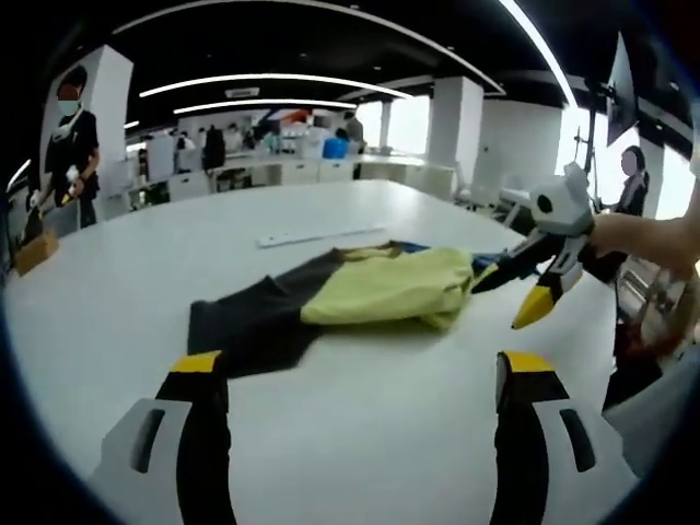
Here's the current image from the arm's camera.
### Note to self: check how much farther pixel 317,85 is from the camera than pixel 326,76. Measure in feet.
2.2

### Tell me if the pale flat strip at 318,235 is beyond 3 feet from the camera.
nope

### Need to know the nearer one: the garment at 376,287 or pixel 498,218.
garment at 376,287

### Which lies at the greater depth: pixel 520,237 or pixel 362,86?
pixel 362,86

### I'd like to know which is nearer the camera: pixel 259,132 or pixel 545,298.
pixel 545,298

